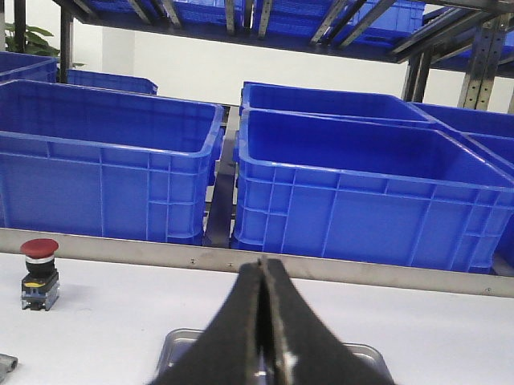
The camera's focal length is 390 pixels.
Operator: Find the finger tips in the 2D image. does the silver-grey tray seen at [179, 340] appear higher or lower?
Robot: lower
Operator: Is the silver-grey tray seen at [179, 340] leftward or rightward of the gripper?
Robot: left
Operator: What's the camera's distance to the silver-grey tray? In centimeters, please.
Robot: approx. 43 centimeters
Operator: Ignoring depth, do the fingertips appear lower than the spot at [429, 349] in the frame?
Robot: no
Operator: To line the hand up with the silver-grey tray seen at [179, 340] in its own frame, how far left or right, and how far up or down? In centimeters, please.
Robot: 9 centimeters to the left and 24 centimeters down
